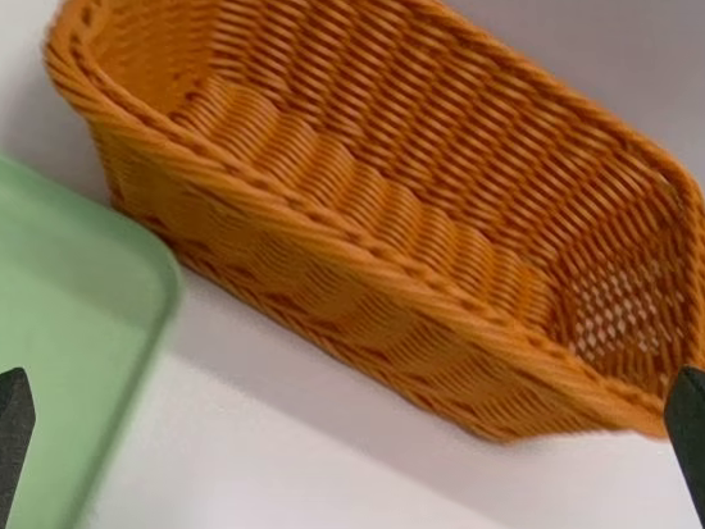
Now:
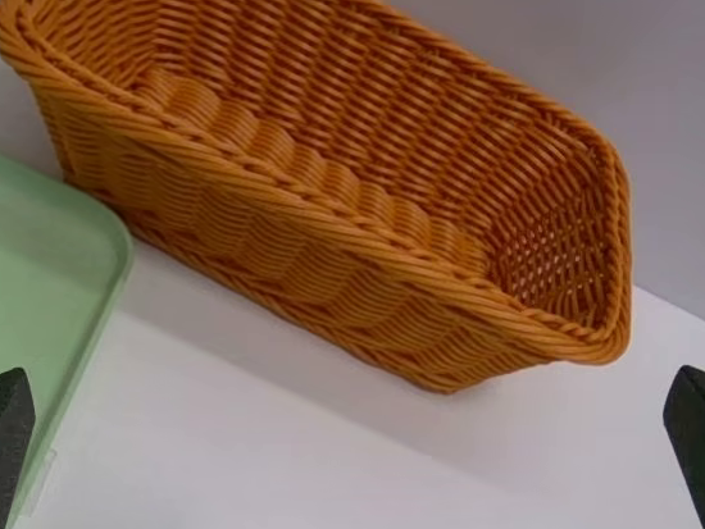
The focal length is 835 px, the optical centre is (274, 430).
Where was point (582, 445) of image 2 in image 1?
[640, 499]
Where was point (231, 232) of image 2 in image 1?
[288, 274]
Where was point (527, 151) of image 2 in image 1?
[602, 182]
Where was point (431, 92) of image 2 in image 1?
[503, 114]
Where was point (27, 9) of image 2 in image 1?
[83, 32]
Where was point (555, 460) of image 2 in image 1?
[611, 517]
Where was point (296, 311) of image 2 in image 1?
[350, 353]
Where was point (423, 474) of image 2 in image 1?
out of view
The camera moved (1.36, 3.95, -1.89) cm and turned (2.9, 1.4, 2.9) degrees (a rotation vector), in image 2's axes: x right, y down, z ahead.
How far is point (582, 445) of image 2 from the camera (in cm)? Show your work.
In image 1: (640, 499)
Lens distortion: small
Corrected for the turn = (640, 499) rotated by (-2.9, -1.4, -2.9) degrees = (622, 523)
Disparity in y = 523 − 445 = 78 px
Pixels from centre = 523 − 430 = 93 px
Depth = (focal length × move down − pixels from centre × move ahead) / disparity = (835 × 3.95 − 93 × (-1.89)) / 78 = (3298.25 − (-175.77)) / 78 = 3474.02 / 78 = 44.5 cm
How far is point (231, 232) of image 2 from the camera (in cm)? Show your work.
In image 1: (288, 274)
Lens distortion: small
Corrected for the turn = (288, 274) rotated by (-2.9, -1.4, -2.9) degrees = (261, 317)
Disparity in y = 317 − 232 = 85 px
Pixels from centre = 317 − 430 = -113 px
Depth = (focal length × move down − pixels from centre × move ahead) / disparity = (835 × 3.95 − (-113) × (-1.89)) / 85 = (3298.25 − 213.57) / 85 = 3084.68 / 85 = 36.3 cm
